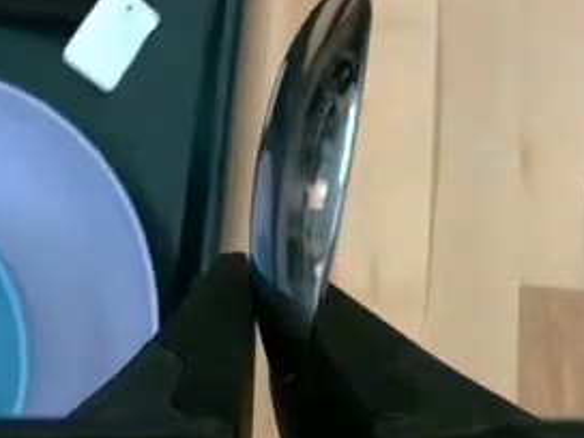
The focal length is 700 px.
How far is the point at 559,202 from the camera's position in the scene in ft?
1.191

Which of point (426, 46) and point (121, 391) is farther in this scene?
point (426, 46)

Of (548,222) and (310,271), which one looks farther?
(548,222)

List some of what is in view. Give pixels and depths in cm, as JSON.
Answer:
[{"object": "lavender plate", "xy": [91, 179], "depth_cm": 33.3}, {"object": "spoon", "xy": [312, 179], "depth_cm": 8.5}]

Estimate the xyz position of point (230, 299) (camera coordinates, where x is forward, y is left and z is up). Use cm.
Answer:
(8.8, 0.8, -1.0)

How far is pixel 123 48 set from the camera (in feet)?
1.172

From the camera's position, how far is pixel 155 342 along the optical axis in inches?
2.96

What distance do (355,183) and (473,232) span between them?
6.2cm

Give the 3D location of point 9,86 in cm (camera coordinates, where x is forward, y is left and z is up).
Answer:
(32.4, 13.9, 6.5)

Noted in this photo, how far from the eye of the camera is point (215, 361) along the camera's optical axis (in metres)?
0.071

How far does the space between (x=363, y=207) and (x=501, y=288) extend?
76mm

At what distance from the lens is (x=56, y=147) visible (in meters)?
0.336

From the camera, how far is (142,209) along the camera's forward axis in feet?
1.154

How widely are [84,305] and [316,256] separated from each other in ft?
0.905

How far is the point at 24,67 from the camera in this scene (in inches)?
14.15

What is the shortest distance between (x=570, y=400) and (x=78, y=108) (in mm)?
281

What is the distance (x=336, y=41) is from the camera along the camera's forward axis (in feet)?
0.286

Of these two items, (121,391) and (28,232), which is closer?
(121,391)
